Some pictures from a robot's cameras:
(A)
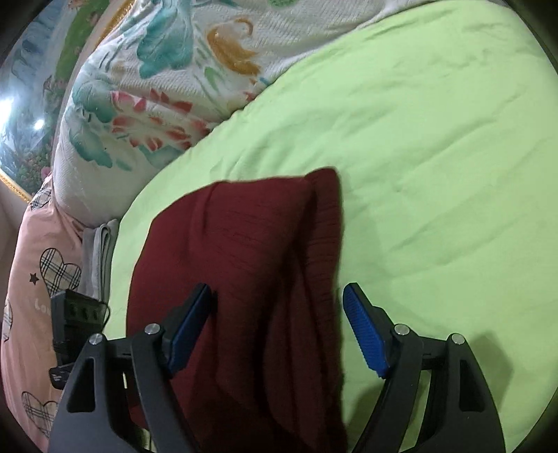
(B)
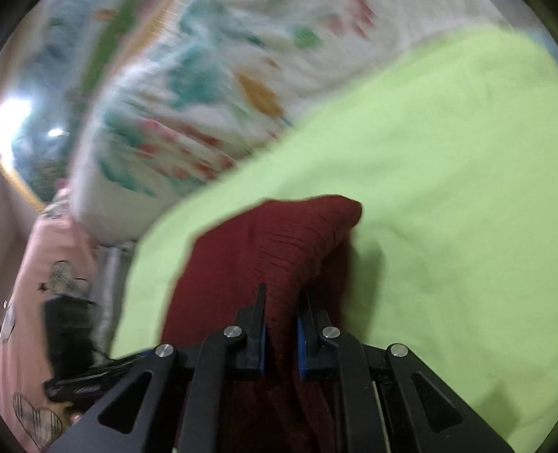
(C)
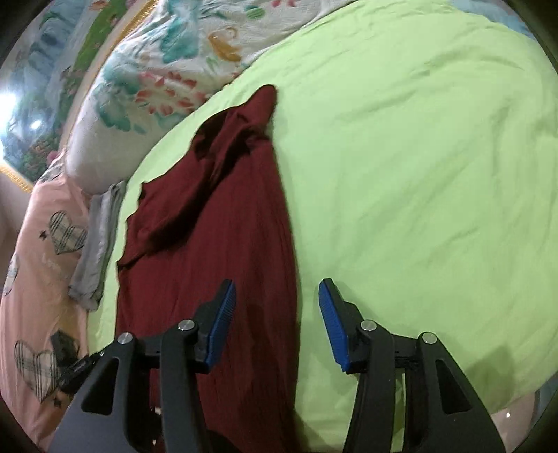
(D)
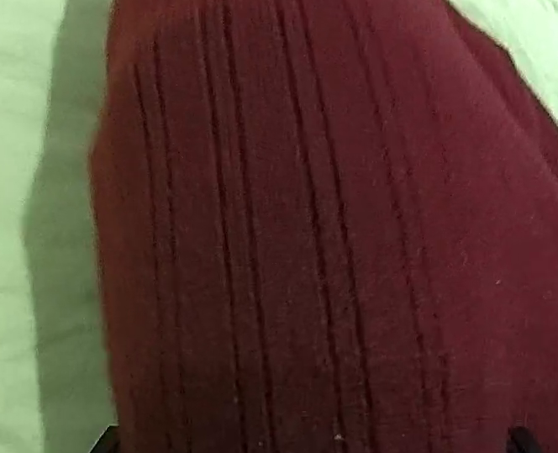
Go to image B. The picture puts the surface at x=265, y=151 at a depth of 0.417 m.
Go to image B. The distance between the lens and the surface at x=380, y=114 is 0.260 m.
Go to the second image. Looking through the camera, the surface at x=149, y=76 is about 0.348 m away.
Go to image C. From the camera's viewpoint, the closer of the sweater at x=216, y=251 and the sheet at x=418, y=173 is the sheet.
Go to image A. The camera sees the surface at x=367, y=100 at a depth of 0.173 m.
